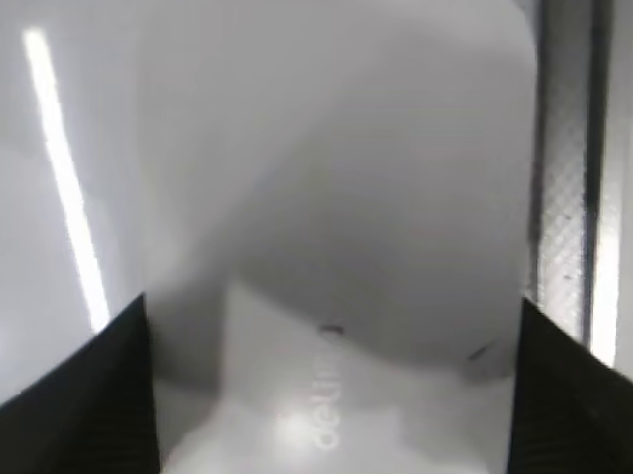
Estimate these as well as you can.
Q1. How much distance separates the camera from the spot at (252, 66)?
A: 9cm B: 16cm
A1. A: 9cm

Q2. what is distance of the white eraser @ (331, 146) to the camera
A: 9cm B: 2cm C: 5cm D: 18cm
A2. A: 9cm

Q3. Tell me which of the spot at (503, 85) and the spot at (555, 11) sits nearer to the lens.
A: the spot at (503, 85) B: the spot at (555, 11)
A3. A: the spot at (503, 85)

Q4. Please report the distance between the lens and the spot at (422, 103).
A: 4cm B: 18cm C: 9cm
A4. C: 9cm

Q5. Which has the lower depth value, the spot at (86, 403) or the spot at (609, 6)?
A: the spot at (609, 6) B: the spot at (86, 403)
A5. B: the spot at (86, 403)

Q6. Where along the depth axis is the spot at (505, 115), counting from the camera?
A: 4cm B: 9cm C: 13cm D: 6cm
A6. B: 9cm

